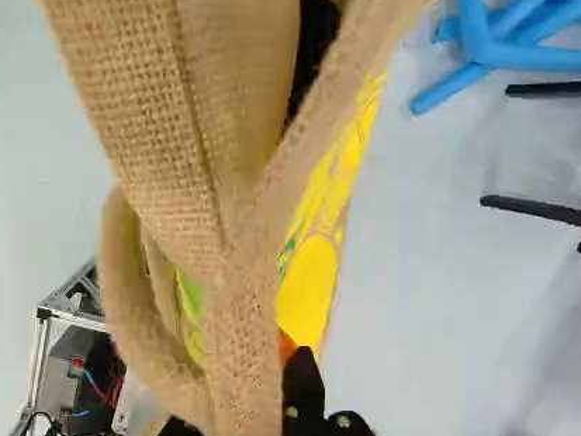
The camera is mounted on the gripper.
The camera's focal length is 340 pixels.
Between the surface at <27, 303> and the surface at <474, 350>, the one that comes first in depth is the surface at <27, 303>.
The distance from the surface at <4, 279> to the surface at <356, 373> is 1.40 m.
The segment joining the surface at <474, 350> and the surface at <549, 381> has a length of 0.52 m.
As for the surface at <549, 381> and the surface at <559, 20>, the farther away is the surface at <549, 381>.
